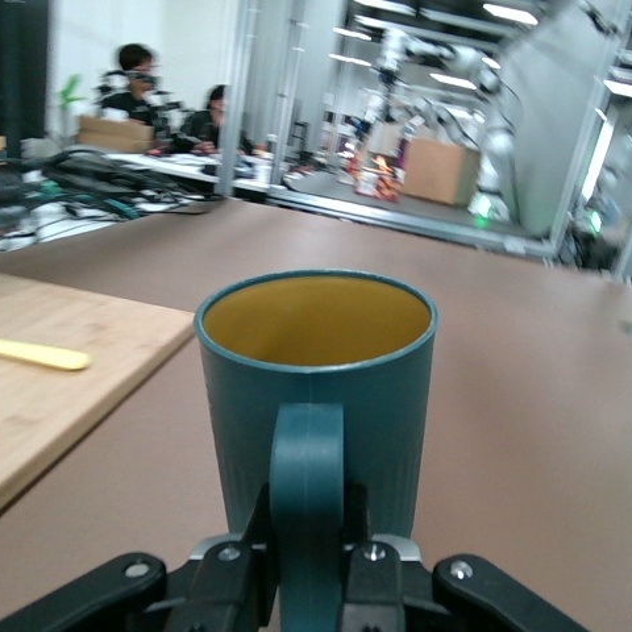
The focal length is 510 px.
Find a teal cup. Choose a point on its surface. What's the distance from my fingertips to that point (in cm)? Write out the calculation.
Where the fingertips would meet: at (313, 514), depth ≈ 16.4 cm
Teal cup: at (316, 356), depth ≈ 19.7 cm
Forward = object depth - fingertip depth = 19.7 - 16.4 = 3.3 cm
Right of the fingertips ≈ -0.1 cm
Down from the fingertips ≈ -4.9 cm
Distance = sqrt(forward^2 + right^2 + down^2) = sqrt(3.3^2 + (-0.1)^2 + (-4.9)^2) = 5.9 cm
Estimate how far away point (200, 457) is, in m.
0.326
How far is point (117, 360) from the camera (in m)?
0.391
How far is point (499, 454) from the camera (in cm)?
40.0
